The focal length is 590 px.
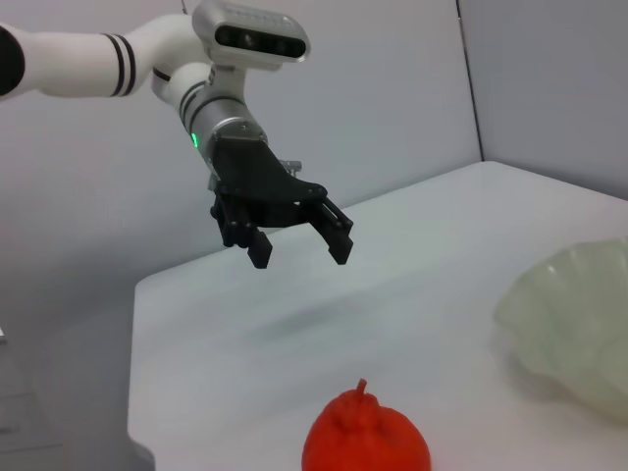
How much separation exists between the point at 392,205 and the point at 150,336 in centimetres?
40.7

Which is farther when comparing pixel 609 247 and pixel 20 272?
pixel 20 272

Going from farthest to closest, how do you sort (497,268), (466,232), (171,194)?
(171,194) → (466,232) → (497,268)

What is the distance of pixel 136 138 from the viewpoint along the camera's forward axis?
824 mm

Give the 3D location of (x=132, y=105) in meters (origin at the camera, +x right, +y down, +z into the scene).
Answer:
(-0.253, -0.178, 0.807)

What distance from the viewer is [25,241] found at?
0.823 meters

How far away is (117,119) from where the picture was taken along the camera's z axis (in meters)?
0.807

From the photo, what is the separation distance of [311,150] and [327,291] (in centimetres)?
29.4

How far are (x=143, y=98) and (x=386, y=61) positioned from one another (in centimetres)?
35.8

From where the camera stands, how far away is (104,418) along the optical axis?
95.1 centimetres

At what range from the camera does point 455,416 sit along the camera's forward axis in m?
0.448

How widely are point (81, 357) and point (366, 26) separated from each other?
651 millimetres

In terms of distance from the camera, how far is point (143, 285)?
866 millimetres

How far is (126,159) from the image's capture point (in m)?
0.829

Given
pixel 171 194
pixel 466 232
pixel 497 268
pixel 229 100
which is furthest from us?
pixel 171 194

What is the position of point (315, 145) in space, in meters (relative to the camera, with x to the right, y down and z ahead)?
(-0.008, -0.140, 0.911)

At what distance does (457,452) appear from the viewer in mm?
414

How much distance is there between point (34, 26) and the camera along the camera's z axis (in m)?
0.744

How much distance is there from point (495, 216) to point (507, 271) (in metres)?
0.160

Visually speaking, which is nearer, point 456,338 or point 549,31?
point 456,338

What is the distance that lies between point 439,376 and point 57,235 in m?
0.585

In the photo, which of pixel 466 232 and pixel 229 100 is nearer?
pixel 229 100

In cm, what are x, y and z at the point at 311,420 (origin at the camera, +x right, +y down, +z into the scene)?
(-0.7, 15.0, 48.6)
